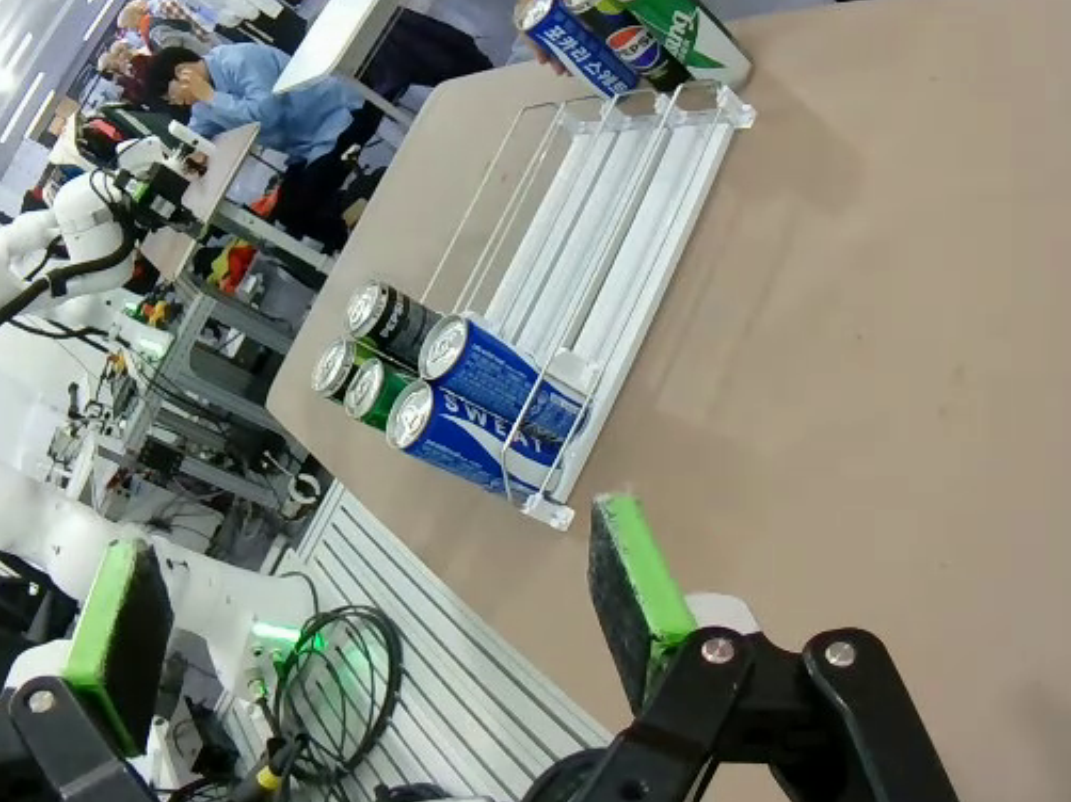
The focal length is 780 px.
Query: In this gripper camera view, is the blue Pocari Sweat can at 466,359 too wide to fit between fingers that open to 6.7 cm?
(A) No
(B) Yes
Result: A
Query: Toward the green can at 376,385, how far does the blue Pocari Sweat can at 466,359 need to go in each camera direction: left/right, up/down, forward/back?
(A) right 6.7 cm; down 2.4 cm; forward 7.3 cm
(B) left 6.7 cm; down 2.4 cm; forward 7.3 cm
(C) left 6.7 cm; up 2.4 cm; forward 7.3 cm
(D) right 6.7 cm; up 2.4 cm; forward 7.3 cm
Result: B
